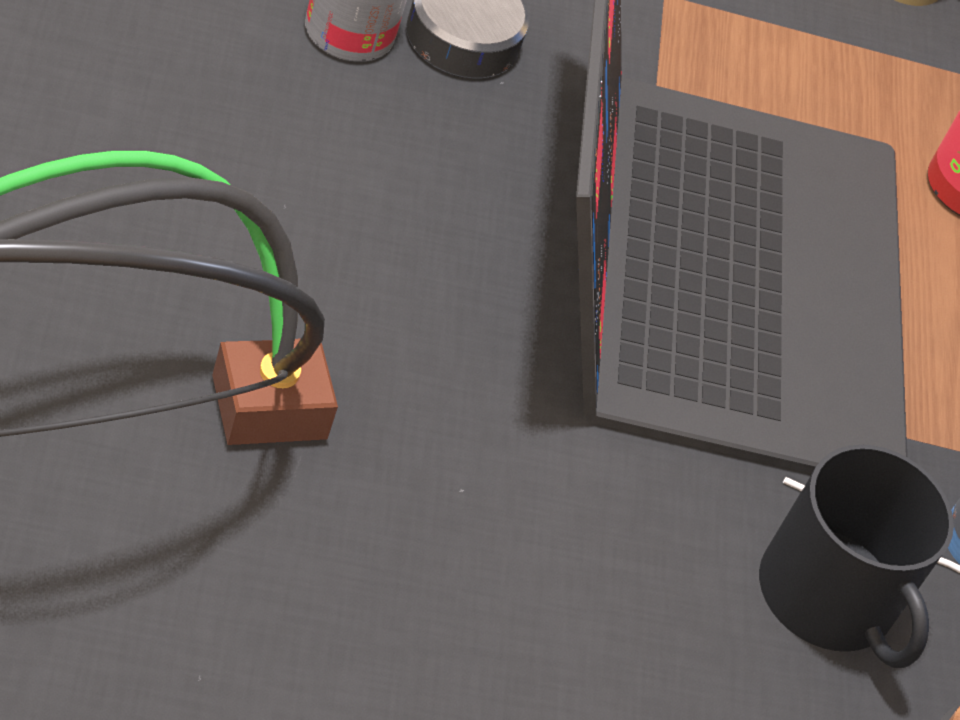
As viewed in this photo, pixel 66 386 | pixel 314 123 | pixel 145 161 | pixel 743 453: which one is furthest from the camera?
pixel 314 123

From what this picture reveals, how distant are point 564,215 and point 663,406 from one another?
177mm

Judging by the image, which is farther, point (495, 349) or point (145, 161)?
point (495, 349)

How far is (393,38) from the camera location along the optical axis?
1.62 metres

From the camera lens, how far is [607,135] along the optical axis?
1.47m

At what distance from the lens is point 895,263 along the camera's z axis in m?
1.60

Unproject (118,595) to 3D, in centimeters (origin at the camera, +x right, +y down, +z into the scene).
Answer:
(-20.6, 13.4, 129.2)

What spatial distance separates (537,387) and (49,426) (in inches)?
15.43

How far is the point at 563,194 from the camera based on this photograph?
1.58 metres

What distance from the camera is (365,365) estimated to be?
4.731ft

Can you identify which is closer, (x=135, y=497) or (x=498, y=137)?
(x=135, y=497)

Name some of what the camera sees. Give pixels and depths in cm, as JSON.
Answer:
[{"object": "can", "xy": [468, 34], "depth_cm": 160.9}]

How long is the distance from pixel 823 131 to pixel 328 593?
0.57 m

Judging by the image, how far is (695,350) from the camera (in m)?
1.50

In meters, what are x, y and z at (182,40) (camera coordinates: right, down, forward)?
(-0.208, -0.224, 1.585)

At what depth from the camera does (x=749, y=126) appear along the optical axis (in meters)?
1.66

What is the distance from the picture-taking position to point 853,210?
162.6 centimetres

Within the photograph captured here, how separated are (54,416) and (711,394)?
424 mm
